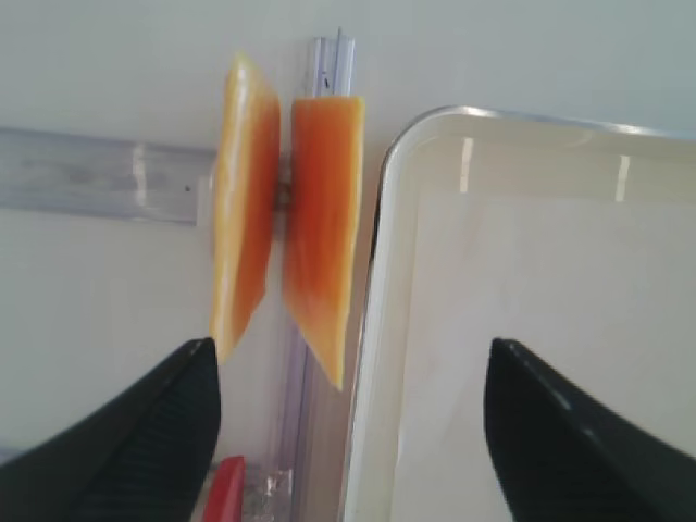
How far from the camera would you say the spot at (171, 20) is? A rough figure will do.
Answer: I'd say 9 in.
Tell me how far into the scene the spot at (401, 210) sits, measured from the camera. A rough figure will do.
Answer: Depth: 10 in.
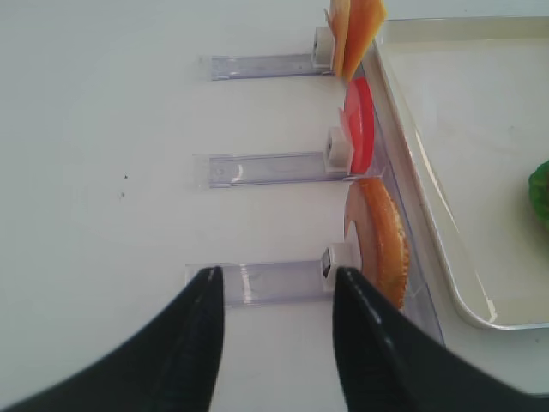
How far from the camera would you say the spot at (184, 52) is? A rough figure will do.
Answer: I'd say 20 in.
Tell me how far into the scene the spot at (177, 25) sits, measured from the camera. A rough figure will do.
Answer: Depth: 21 in.
